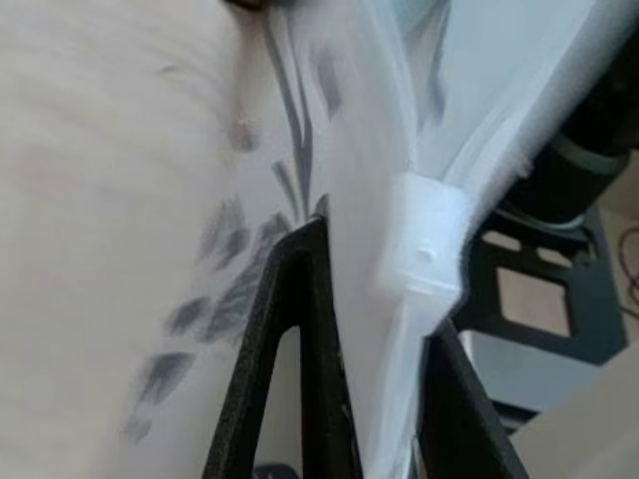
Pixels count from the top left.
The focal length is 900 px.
<question>Who is nearer to the camera, the spot at column 152, row 333 or the spot at column 530, row 251?</question>
<answer>The spot at column 152, row 333</answer>
<question>Could you estimate how far the spot at column 551, row 187 is from the camera? Round it.</question>
<answer>26 in</answer>
<question>is the spot at column 25, row 15 closer than 8 in to the camera</question>
<answer>No</answer>
<question>which is deeper the spot at column 577, row 333 or the spot at column 570, row 428</question>
<answer>The spot at column 577, row 333</answer>
<question>I need to know if the spot at column 507, row 292 is closer than 60 in to the camera.</question>
<answer>Yes</answer>
<question>how far is it the spot at column 530, row 251 to the spot at column 551, row 187
Round it.</question>
<answer>2 in</answer>
<question>How far apart are the spot at column 570, row 428 and the spot at column 577, row 333 in real space, point to point? Round it.</question>
<answer>9 in</answer>
<question>Can you measure the spot at column 25, row 15 to the spot at column 507, row 292? Round it.</question>
<answer>16 in</answer>
